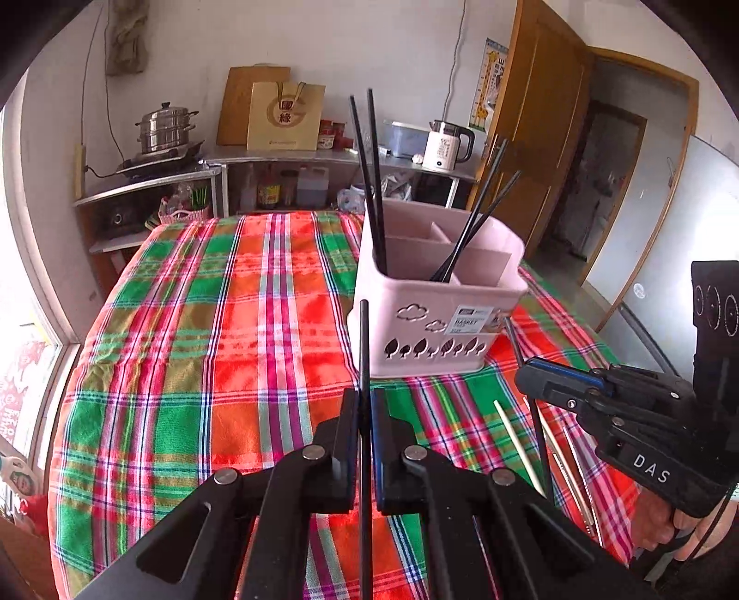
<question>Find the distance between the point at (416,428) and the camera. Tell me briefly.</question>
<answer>The distance between the lens and the point at (416,428) is 23.2 centimeters.</answer>
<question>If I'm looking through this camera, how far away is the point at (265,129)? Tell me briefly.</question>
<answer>Looking through the camera, the point at (265,129) is about 93.1 centimeters away.</answer>
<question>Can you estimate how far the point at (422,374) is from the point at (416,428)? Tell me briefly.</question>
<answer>The real-world distance between the point at (416,428) and the point at (422,374) is approximately 6.2 centimeters.</answer>
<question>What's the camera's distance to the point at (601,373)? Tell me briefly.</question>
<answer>Seen from the camera, the point at (601,373) lies at a depth of 13.6 centimeters.</answer>
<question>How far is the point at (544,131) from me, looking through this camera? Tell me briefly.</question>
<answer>Looking through the camera, the point at (544,131) is about 105.2 centimeters away.</answer>
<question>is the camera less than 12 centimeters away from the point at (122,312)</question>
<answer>No.</answer>
